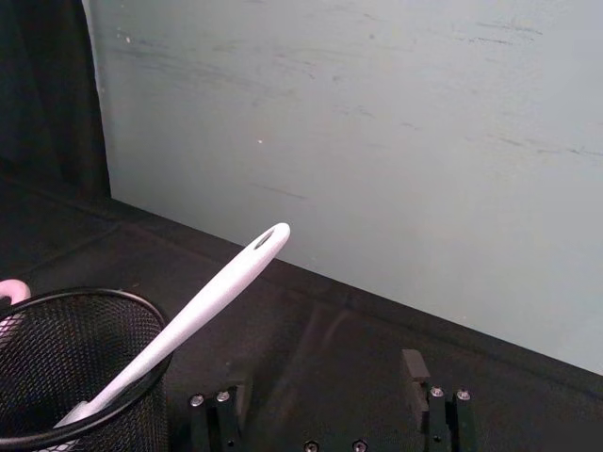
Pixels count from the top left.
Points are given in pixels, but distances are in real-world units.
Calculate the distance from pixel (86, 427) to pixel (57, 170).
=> about 911 mm
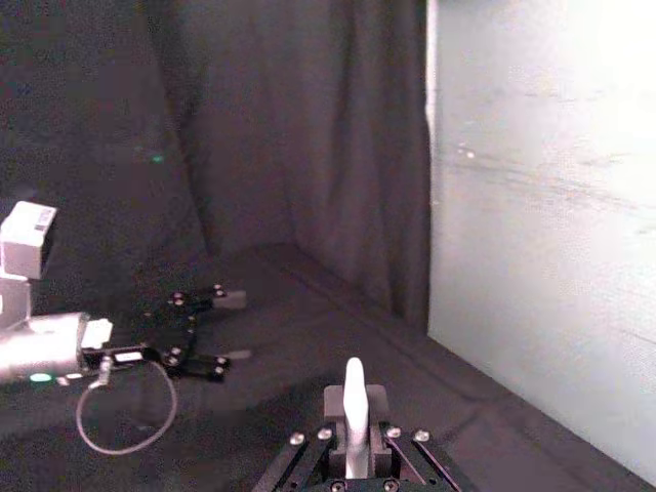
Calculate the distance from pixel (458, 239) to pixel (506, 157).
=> about 210 mm
